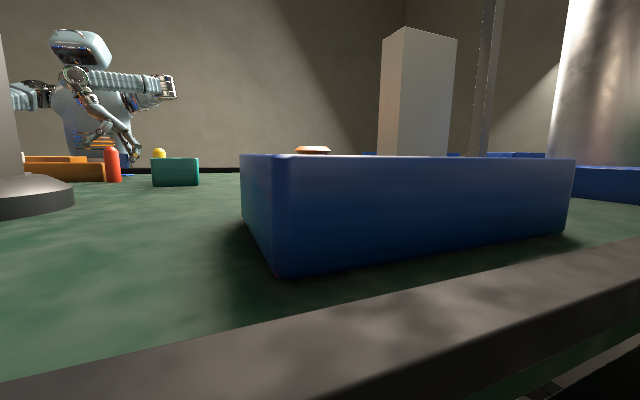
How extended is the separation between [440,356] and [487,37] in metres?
1.034

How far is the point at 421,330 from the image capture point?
0.100 meters

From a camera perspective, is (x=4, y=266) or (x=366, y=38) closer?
(x=4, y=266)

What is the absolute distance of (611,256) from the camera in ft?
0.587

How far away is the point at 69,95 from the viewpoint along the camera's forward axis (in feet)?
3.800

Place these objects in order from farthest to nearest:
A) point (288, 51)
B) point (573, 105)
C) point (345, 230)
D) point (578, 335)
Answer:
point (288, 51), point (573, 105), point (345, 230), point (578, 335)

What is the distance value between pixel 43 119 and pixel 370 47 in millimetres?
5683

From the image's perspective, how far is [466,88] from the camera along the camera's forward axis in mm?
4487

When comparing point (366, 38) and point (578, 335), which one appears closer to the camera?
point (578, 335)

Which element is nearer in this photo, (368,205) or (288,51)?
(368,205)

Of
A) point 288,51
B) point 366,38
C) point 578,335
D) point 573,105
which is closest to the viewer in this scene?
point 578,335

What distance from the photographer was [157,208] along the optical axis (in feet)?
1.412

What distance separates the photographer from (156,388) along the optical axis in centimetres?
7.4

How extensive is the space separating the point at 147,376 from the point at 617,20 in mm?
1139

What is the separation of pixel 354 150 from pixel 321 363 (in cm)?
585.7

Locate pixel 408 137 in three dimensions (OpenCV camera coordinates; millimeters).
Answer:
(286, -202, 854)

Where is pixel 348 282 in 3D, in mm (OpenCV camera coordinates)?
(20, 59, 190)

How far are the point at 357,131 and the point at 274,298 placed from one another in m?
5.839

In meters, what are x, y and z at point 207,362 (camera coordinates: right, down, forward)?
(-0.036, 0.051, 0.083)

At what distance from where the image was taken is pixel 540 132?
138.91 inches

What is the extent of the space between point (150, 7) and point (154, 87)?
4350 millimetres

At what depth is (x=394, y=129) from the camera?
849 millimetres

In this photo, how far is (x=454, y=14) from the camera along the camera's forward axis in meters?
4.623
